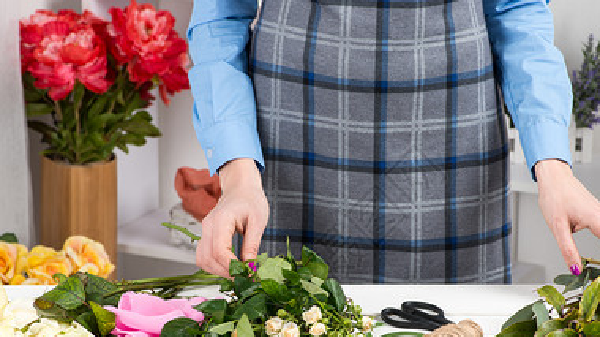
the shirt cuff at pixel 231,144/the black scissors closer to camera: the black scissors
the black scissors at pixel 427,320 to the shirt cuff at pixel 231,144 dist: 0.50 meters
